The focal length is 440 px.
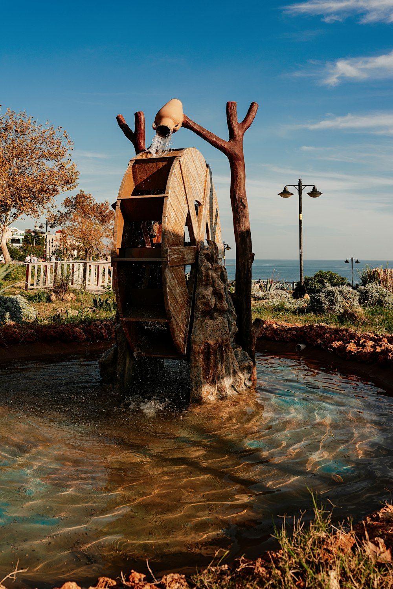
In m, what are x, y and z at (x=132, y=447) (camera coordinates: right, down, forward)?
(-0.60, 1.42, 4.12)

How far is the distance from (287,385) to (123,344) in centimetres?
242

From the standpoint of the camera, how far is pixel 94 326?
9.30m

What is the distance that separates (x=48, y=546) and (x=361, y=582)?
1.71 metres

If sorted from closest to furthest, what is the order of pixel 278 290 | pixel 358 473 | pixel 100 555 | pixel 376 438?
1. pixel 100 555
2. pixel 358 473
3. pixel 376 438
4. pixel 278 290

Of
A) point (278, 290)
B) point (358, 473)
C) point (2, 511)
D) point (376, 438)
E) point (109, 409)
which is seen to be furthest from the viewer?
point (278, 290)

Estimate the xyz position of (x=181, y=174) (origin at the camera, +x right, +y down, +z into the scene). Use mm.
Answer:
(-193, -1536, 5633)

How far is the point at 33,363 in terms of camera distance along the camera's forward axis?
7.41 metres

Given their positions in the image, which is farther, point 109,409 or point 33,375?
point 33,375

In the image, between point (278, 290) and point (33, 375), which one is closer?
point (33, 375)

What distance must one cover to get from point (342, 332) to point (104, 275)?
13.6 m

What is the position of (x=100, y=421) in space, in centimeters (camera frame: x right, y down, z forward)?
(-105, 138, 482)

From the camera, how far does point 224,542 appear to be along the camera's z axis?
102 inches

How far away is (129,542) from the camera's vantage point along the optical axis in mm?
2592

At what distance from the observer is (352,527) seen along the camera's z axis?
2.40 m

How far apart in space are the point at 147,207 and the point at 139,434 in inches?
105

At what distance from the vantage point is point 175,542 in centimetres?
260

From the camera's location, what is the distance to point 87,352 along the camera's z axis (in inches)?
336

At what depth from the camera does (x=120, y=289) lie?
532 cm

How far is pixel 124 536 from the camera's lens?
8.70 feet

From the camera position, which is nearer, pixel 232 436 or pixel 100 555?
pixel 100 555

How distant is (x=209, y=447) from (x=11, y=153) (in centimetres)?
2253

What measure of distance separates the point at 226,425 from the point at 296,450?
2.97 ft
